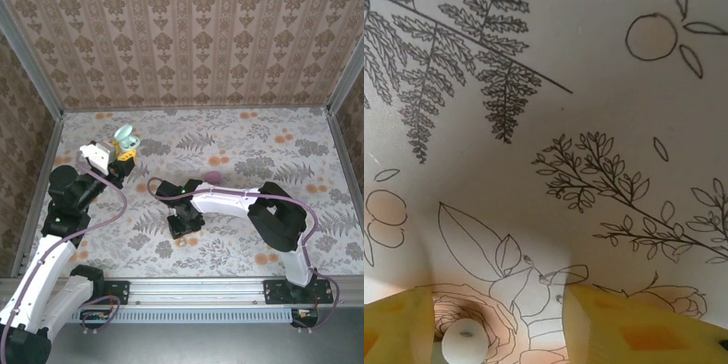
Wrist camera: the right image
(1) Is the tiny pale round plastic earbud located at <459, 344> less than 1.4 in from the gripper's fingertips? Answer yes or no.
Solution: Yes
